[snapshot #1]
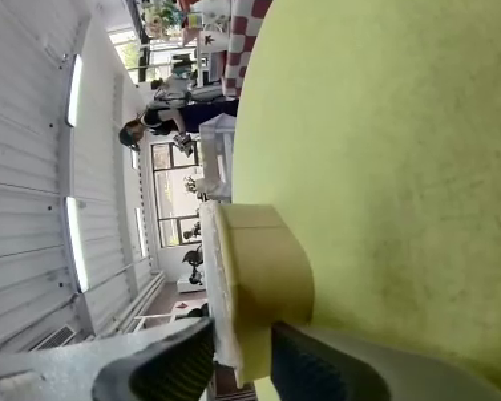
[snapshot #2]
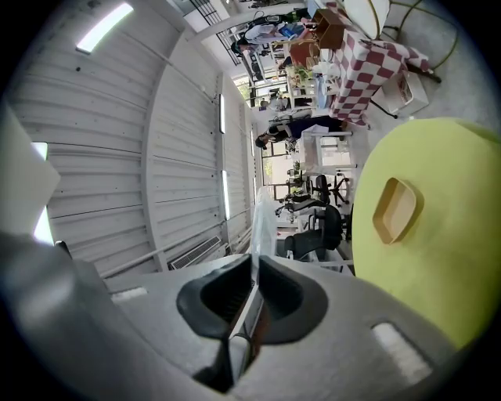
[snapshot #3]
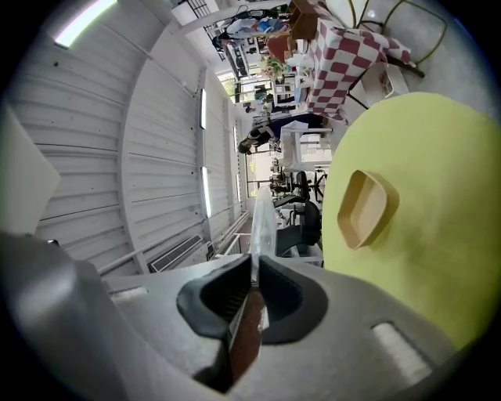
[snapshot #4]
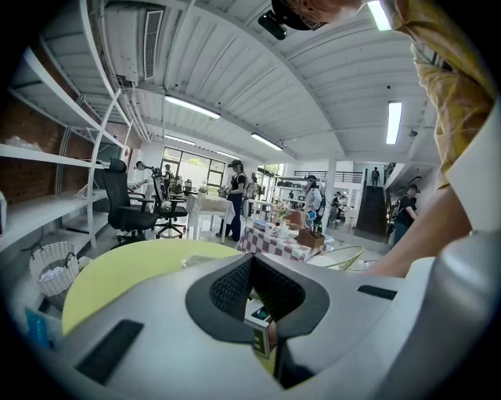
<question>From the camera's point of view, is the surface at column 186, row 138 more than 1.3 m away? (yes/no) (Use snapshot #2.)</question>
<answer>yes</answer>
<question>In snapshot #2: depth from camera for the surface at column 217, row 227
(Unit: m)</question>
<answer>approx. 3.26 m</answer>
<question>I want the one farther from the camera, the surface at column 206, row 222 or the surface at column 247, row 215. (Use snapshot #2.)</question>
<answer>the surface at column 247, row 215</answer>
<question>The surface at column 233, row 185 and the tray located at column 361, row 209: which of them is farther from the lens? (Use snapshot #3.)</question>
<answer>the surface at column 233, row 185</answer>
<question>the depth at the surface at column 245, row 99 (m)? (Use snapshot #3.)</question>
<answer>approx. 4.46 m</answer>
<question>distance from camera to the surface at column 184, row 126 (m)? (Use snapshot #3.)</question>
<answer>approx. 2.49 m</answer>
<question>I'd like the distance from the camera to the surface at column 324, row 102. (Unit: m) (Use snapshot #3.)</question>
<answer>approx. 0.61 m</answer>
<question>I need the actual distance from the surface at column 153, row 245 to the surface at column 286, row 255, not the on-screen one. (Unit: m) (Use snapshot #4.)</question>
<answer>approx. 0.82 m</answer>
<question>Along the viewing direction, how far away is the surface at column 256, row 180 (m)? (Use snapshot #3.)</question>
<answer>approx. 5.14 m</answer>
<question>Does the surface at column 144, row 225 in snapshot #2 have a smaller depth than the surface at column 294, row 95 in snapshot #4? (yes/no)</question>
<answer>yes</answer>
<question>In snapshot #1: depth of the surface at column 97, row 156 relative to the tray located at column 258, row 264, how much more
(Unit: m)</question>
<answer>approx. 3.45 m</answer>
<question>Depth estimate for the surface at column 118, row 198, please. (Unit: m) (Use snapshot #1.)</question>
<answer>approx. 4.26 m</answer>
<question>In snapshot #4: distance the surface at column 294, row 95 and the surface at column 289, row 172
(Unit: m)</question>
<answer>approx. 3.55 m</answer>
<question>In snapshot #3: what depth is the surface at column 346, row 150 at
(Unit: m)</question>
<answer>approx. 0.28 m</answer>
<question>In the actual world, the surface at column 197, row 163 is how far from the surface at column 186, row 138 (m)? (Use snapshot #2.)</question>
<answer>approx. 0.61 m</answer>
